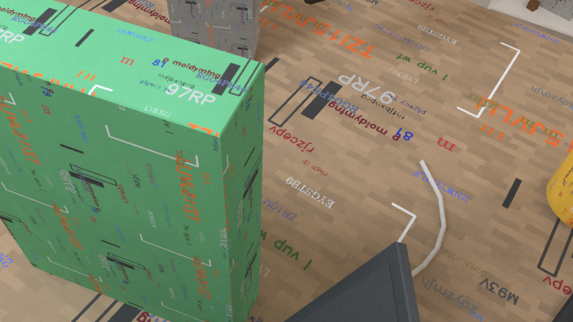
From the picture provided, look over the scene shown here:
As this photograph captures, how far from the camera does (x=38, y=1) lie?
0.992ft

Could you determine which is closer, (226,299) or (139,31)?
(139,31)

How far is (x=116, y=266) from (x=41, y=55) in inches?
7.89

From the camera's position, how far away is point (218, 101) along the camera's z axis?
26.3 centimetres

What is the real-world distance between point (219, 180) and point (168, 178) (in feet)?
0.111

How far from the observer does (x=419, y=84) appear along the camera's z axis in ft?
2.226

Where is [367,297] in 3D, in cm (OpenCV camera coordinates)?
(4.8, 8.1, 32.5)

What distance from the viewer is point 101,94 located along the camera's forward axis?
10.32 inches

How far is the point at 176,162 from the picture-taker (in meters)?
0.279

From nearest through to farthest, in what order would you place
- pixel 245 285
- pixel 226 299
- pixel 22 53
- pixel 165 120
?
pixel 165 120, pixel 22 53, pixel 226 299, pixel 245 285

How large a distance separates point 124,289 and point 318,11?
1.544 ft

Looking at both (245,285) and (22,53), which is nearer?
(22,53)

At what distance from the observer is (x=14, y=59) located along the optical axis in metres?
0.273

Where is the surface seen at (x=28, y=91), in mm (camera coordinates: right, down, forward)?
(-131, -35, 280)

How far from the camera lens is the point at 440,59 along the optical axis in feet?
2.330

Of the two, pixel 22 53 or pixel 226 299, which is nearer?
pixel 22 53

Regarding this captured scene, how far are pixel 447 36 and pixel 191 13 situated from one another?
0.343 m

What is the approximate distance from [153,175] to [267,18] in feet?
1.607

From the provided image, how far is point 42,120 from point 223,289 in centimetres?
16.5

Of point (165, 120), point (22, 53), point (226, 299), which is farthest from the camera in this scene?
point (226, 299)

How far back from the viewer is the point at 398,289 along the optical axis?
30.3 centimetres

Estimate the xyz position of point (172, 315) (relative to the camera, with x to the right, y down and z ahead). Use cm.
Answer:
(-9.6, 13.1, 46.4)

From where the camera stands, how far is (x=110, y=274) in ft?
1.456
